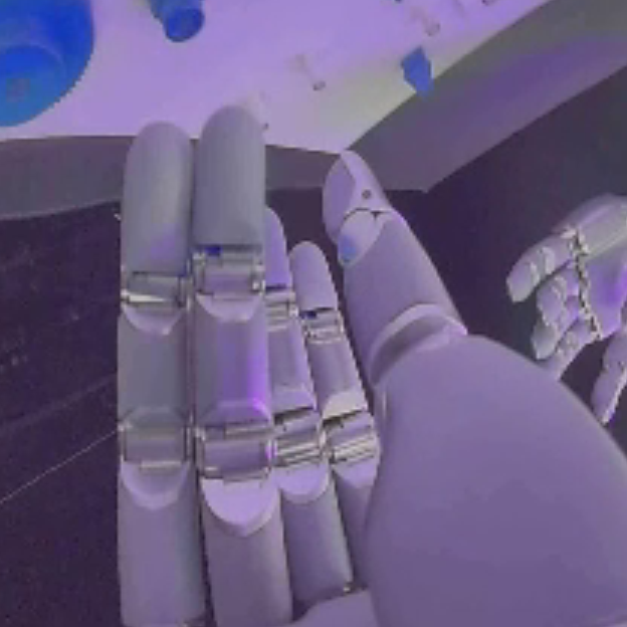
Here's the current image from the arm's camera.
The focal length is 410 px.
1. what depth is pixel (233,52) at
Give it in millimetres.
about 207mm
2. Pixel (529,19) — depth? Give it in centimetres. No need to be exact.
about 29cm
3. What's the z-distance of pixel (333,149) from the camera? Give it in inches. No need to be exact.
about 16in
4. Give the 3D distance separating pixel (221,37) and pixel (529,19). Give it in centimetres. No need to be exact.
about 26cm
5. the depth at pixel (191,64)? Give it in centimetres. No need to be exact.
about 20cm
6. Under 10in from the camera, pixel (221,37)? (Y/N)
Y
